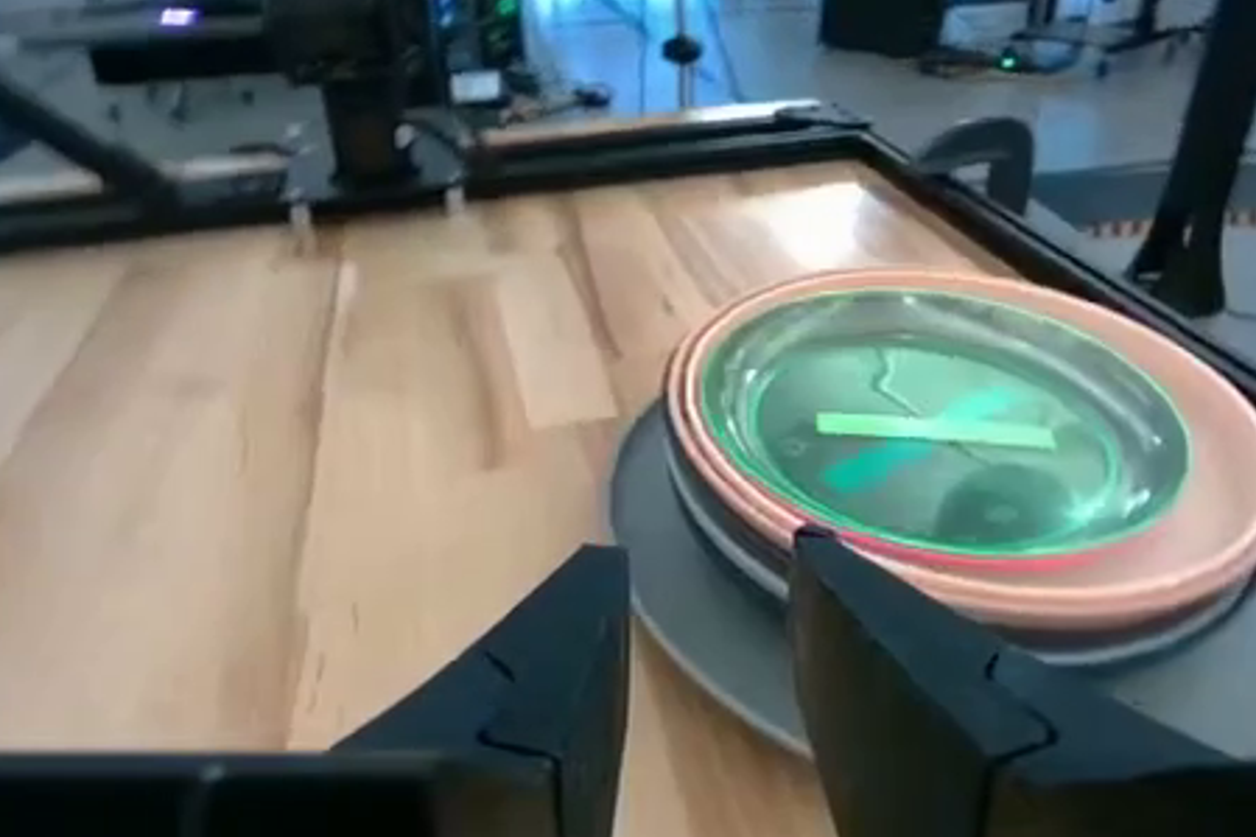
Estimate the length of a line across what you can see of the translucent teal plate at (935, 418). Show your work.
Real size ≈ 14.8 cm
Edges: (703, 409), (1189, 446)
Apparent size = √((1189 - 703)² + (446 - 409)²) = 487 px
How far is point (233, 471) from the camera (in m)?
0.381
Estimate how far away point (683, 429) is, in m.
0.288
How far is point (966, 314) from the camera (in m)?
0.352
